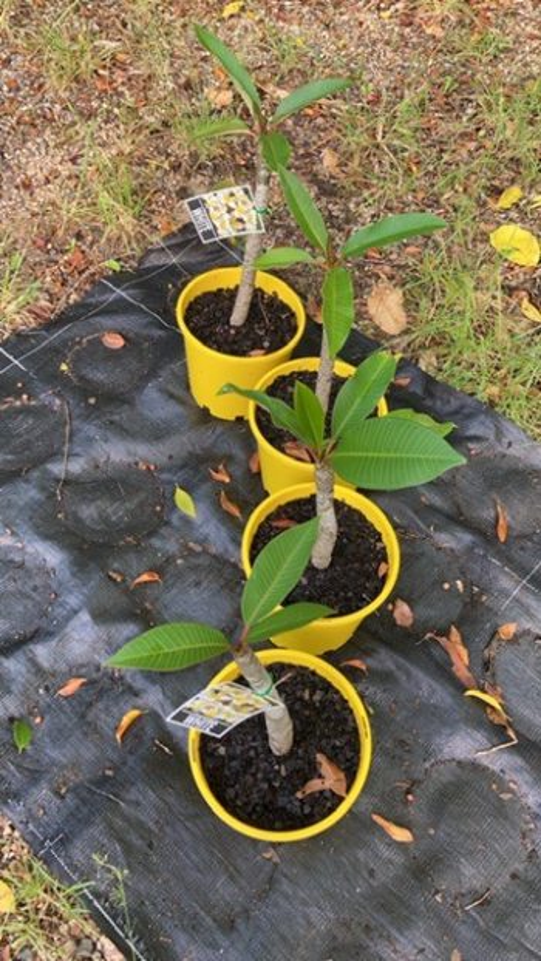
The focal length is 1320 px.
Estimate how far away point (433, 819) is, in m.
1.608
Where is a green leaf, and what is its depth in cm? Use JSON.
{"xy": [391, 455], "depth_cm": 138.1}
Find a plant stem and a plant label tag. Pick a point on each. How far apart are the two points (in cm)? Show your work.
Plant stem: pixel (251, 249), depth ≈ 176.1 cm
Plant label tag: pixel (220, 708), depth ≈ 133.7 cm
Offset across the image ≈ 54.1 cm
Depth offset = 176.1 − 133.7 = 42.4 cm
Straight-line distance = √(offset across the image² + depth offset²) = √(54.1² + 42.4²) = 68.7 cm
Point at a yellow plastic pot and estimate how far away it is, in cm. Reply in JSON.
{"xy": [362, 742], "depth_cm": 152.9}
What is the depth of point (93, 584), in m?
1.768
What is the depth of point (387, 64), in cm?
242.8
